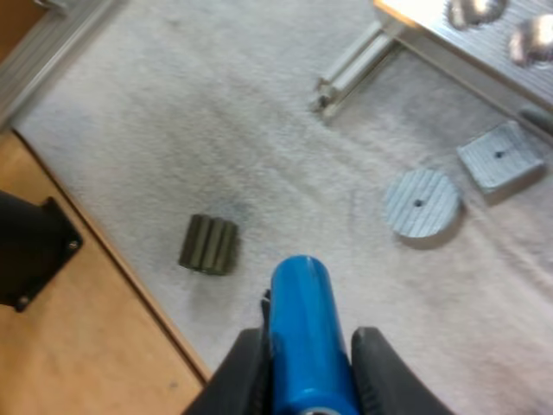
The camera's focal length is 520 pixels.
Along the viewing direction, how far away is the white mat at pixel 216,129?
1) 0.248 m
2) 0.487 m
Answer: 2)
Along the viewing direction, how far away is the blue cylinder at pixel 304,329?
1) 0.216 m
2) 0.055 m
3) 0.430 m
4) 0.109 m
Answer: 4)
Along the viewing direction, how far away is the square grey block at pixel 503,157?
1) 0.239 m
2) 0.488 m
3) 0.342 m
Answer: 3)
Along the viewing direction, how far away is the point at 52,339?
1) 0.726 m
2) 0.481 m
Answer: 2)
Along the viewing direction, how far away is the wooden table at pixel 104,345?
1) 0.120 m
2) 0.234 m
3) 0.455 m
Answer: 3)
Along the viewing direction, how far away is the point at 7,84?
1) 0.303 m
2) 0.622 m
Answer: 2)
